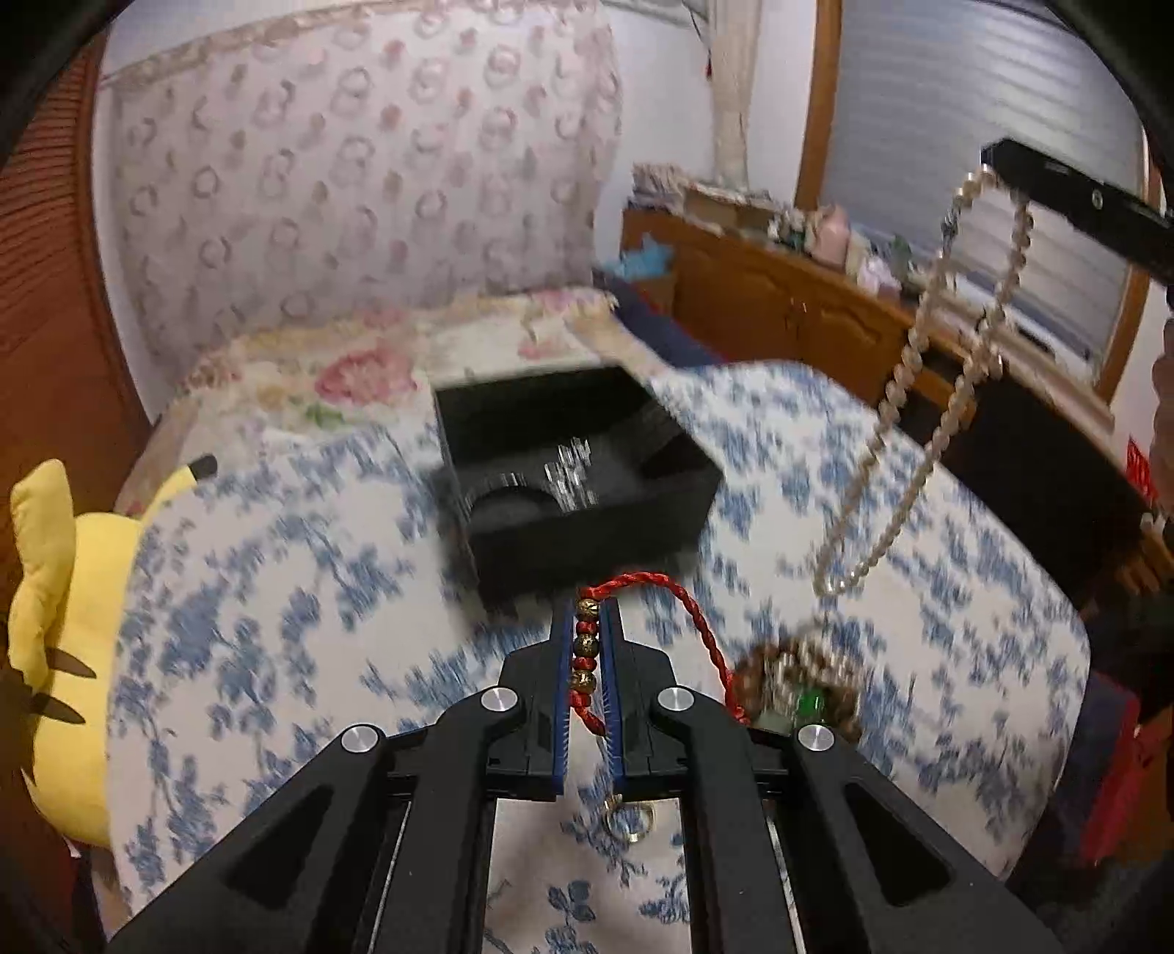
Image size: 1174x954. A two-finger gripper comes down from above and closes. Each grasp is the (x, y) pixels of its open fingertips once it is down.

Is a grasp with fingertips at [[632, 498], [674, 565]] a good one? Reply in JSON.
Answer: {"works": true}

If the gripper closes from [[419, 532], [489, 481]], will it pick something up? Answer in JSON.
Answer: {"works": true}

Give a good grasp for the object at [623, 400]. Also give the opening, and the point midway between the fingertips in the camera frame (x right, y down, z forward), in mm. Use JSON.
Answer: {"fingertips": [[414, 472], [480, 465]], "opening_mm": 39, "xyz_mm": [-80, -17, 249]}

